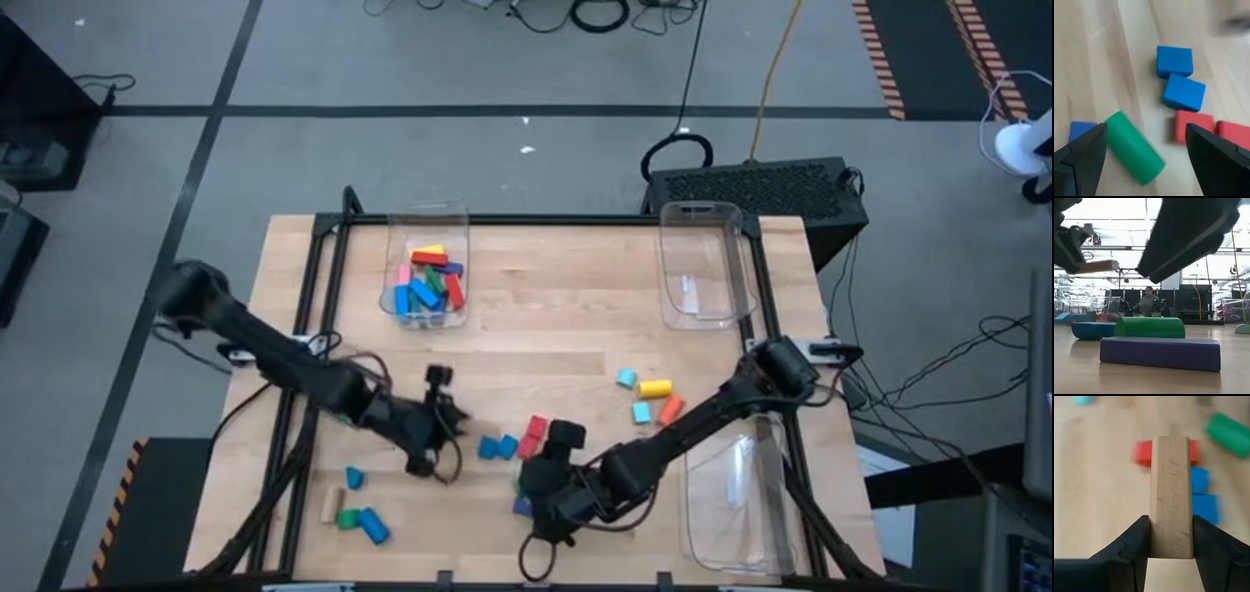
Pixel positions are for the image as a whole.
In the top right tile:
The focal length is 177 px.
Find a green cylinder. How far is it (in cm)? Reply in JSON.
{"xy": [1134, 147], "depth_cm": 14.8}
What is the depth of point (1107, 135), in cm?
15.2
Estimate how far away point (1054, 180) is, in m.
0.046
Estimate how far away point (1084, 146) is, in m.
0.072
